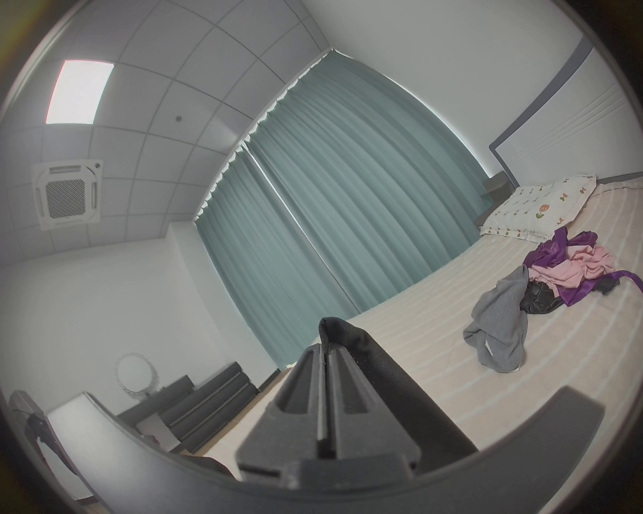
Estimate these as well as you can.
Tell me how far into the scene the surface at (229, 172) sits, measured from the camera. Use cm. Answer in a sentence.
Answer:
The camera is separated from the surface at (229, 172) by 213.7 cm.
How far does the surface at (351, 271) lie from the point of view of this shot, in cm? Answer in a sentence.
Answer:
The depth of the surface at (351, 271) is 167.0 cm.
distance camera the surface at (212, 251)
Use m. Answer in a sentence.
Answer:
Measured from the camera, the surface at (212, 251) is 2.503 m away.
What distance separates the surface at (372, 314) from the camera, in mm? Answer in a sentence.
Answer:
The surface at (372, 314) appears at a camera distance of 1154 mm.
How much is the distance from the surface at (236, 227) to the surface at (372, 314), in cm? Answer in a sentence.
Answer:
The real-world distance between the surface at (236, 227) and the surface at (372, 314) is approximately 201.4 cm.
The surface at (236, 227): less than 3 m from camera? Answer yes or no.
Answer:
yes
